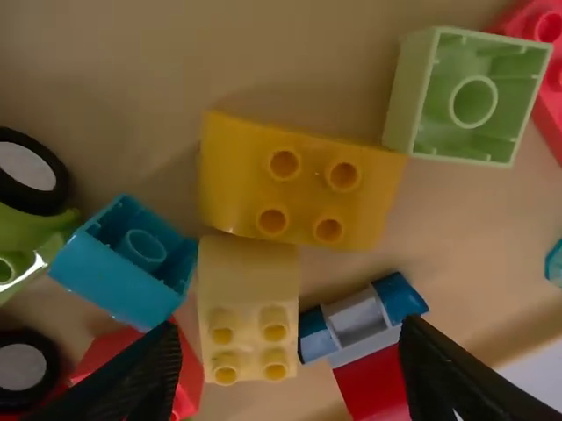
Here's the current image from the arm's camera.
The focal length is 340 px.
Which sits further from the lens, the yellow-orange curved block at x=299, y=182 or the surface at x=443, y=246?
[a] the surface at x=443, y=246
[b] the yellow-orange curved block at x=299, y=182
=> a
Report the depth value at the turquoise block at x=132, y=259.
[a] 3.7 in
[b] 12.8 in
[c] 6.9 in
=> a
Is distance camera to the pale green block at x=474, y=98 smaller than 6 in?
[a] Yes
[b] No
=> a
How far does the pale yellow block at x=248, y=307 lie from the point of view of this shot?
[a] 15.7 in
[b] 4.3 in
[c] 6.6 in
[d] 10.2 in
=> b
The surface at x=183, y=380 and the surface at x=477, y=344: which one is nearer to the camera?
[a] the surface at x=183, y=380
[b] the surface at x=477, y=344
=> a
